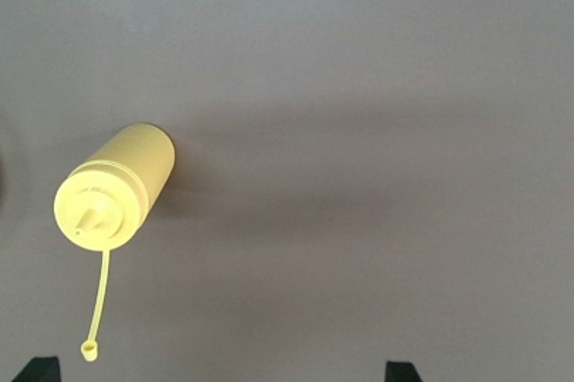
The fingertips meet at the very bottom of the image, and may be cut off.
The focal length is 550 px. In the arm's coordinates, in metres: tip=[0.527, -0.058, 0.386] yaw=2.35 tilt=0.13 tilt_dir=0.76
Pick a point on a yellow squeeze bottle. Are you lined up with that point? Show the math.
Yellow squeeze bottle: pixel (101, 205)
Spot straight below the gripper: (250, 137)
Gap right in the image ≈ -0.100 m
Gap up in the image ≈ -0.015 m
Image right, in the arm's axes = (cos(yaw), sin(yaw)) = (cos(2.35), sin(2.35)) = (-0.703, 0.711)
Image up, in the arm's axes = (-sin(yaw), cos(yaw)) = (-0.711, -0.703)
Move = gap right · image right + gap up · image up = -0.100 · (-0.703, 0.711) + (-0.015) · (-0.711, -0.703) = (0.081, -0.061) m
Target = tip + move = (0.527, -0.058) + (0.081, -0.061) = (0.608, -0.119) m
Distance to move = √(0.081² + (-0.061)²) = 0.101 m
Lined up (within 0.02 m)? 0.101 ≥ 0.02, so no
